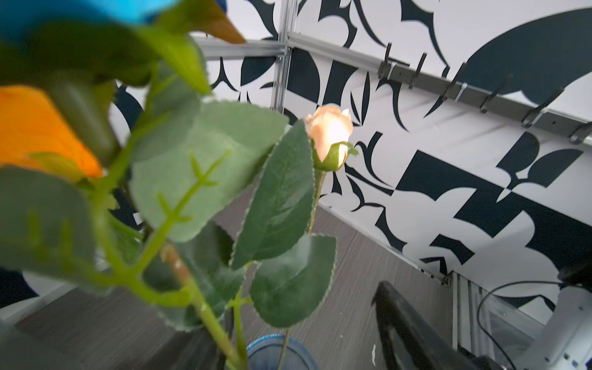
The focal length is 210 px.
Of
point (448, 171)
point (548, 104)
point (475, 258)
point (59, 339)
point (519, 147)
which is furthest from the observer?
point (475, 258)

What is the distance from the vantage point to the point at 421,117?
0.532 m

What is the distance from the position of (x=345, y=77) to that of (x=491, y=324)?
0.726 m

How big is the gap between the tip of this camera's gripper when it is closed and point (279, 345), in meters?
0.193

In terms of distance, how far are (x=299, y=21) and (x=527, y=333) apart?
39.48 inches

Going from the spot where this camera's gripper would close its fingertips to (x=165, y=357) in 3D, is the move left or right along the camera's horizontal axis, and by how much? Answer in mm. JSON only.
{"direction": "left", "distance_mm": 37}

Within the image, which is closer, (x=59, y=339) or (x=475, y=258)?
(x=59, y=339)

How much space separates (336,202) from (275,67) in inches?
19.19

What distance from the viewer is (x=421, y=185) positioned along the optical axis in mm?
595

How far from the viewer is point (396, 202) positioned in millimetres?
654

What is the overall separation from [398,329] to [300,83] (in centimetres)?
69.8

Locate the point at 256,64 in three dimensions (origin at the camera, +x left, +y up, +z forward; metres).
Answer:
(0.139, 0.311, 0.611)

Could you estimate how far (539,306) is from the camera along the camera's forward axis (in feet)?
1.812

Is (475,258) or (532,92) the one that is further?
(475,258)

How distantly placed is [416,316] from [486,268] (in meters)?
0.731

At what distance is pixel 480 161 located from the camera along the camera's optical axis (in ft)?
1.635

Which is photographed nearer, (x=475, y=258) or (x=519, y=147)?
(x=519, y=147)

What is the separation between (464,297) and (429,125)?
460 millimetres

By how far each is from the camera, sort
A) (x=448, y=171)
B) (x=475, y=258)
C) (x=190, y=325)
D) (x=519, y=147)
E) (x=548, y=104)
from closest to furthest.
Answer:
(x=190, y=325) → (x=548, y=104) → (x=519, y=147) → (x=448, y=171) → (x=475, y=258)

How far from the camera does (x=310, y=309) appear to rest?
8.8 cm

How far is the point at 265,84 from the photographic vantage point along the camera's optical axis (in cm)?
68.0

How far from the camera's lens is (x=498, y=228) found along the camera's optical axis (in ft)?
1.745

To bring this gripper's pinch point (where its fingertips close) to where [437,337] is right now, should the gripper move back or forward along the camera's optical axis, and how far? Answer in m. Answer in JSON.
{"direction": "back", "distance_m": 0.032}

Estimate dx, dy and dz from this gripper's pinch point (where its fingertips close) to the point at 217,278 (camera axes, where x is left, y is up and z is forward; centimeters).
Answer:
(2.9, 1.8, -2.3)

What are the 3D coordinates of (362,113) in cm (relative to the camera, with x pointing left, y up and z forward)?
(-17.4, 17.5, 60.8)

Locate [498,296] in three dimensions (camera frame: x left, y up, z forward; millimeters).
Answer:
(-565, -324, 599)

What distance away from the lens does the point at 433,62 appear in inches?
18.77
